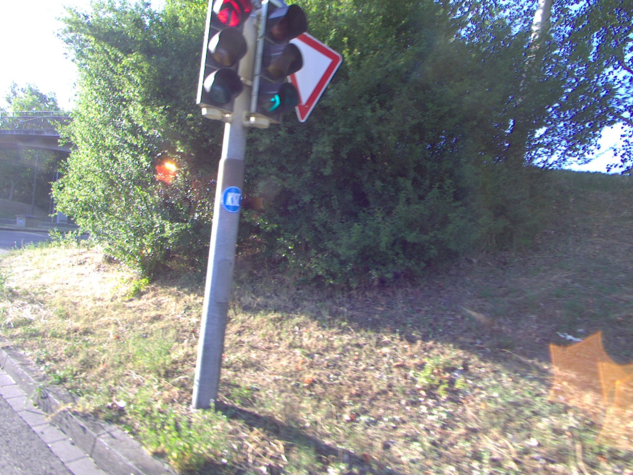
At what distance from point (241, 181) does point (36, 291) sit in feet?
17.8

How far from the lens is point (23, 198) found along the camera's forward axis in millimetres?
66448

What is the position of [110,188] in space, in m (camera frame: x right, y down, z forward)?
(-4.48, -1.02, 8.47)

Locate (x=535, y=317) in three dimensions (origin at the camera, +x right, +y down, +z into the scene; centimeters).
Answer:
(246, 87, 439)

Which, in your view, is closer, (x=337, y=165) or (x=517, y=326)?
(x=517, y=326)

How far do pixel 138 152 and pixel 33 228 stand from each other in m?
29.4

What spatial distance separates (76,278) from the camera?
25.2 feet

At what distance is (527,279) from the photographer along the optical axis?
552cm

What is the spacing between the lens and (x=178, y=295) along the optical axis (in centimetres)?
603

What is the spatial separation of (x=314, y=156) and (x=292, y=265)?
155 cm

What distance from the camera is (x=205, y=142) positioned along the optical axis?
6.85 meters

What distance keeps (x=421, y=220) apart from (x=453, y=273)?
1.05 meters

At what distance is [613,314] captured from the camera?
4256 millimetres

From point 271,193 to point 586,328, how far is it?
15.3 feet

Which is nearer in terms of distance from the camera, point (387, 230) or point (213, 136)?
point (387, 230)

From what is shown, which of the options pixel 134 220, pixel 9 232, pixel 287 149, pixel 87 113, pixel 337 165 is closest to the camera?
pixel 287 149

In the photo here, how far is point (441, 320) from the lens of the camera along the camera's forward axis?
4.57 metres

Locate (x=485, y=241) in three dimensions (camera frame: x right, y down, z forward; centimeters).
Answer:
(277, 6, 642)

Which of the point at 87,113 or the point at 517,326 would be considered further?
the point at 87,113

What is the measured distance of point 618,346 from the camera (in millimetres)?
3822

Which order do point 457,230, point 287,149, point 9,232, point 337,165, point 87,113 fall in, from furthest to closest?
point 9,232 > point 87,113 > point 337,165 > point 287,149 > point 457,230

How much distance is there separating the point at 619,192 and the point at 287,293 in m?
8.31

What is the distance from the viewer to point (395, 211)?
5866 millimetres
